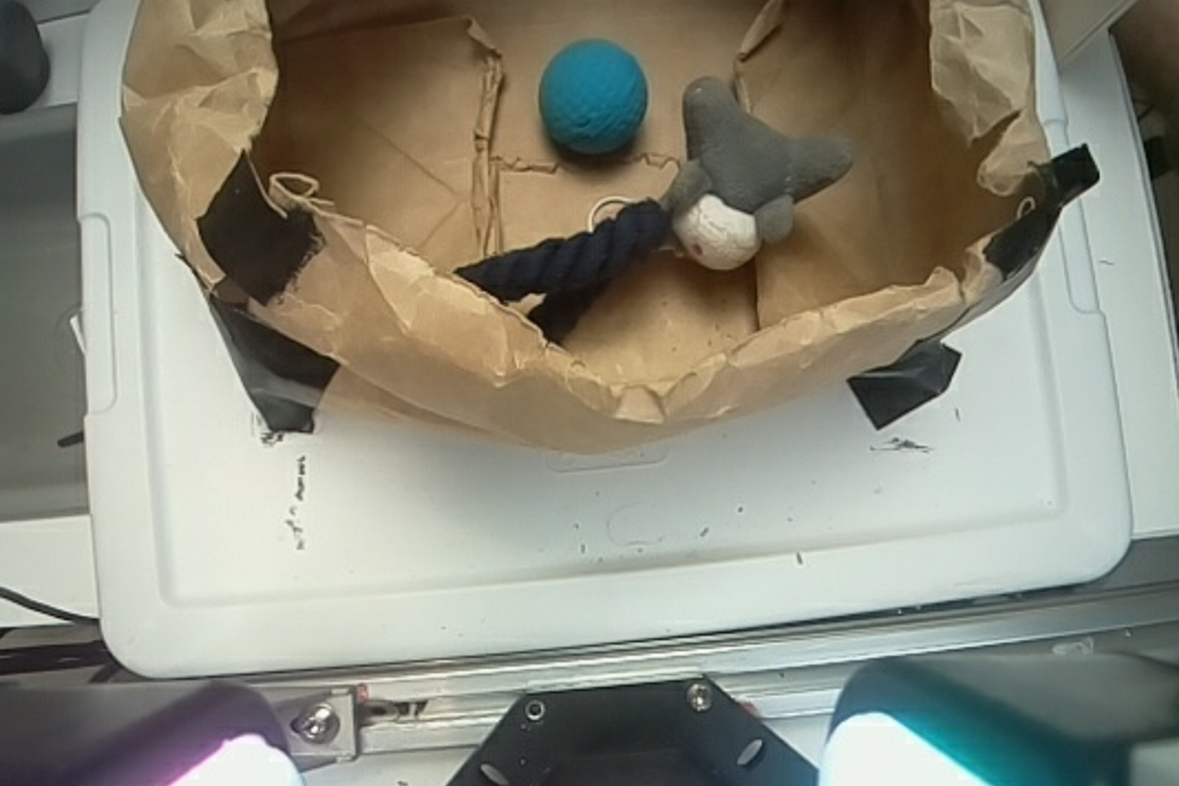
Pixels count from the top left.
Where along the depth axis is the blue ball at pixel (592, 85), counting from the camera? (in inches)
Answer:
10.1 in.
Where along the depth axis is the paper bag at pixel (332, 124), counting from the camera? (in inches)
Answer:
11.3 in.
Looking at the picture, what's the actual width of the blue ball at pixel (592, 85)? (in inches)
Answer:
1.6 in.
